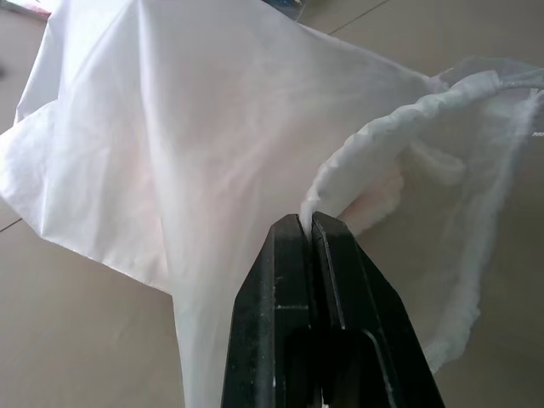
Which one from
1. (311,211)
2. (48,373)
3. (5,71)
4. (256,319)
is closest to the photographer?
(256,319)

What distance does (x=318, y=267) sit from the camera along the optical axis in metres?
0.070

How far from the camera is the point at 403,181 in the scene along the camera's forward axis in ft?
0.548

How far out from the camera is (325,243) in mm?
72

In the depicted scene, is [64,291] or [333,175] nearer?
[333,175]

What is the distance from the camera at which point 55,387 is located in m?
0.131

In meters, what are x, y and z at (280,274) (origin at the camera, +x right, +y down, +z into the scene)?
(0.002, 0.014, 0.066)

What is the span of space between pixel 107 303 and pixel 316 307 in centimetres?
12.1

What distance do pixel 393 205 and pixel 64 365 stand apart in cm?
16.1

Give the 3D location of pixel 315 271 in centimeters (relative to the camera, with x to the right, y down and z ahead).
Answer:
(0.9, 1.4, 7.0)

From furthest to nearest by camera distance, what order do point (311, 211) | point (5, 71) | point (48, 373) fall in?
point (5, 71) > point (48, 373) > point (311, 211)

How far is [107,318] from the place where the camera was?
0.147 meters

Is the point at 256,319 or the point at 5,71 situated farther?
the point at 5,71

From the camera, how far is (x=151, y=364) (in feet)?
0.454

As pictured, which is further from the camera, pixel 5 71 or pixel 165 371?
pixel 5 71

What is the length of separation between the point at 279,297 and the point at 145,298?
0.107 m

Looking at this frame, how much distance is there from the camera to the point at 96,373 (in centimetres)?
13.6

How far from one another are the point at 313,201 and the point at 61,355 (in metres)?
0.128

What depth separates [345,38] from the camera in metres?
0.317

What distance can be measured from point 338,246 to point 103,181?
4.75 inches

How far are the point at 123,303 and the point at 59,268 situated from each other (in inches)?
1.45

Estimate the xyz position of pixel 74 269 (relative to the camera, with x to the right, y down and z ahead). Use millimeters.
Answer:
(-92, 29, 155)

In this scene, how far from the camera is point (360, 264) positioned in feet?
0.223
